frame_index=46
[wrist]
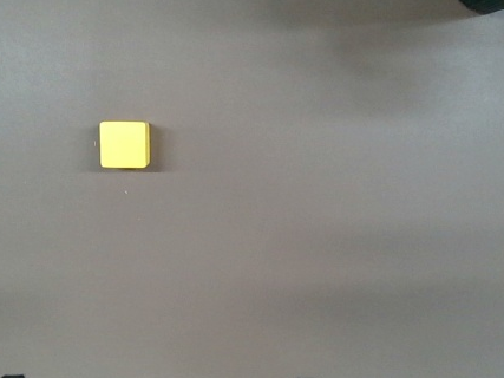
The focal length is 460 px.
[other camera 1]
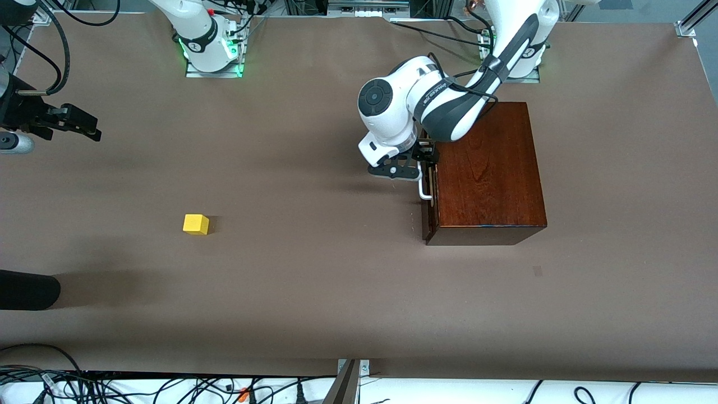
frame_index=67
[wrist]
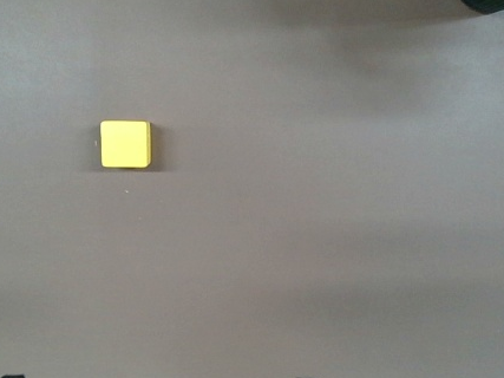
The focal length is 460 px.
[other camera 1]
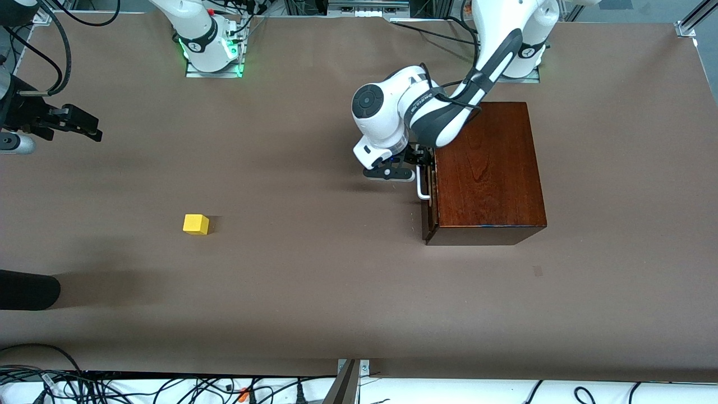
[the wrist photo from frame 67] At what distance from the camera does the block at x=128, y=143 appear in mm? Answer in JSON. {"value_mm": 497}
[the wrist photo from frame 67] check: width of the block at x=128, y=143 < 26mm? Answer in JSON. {"value": false}
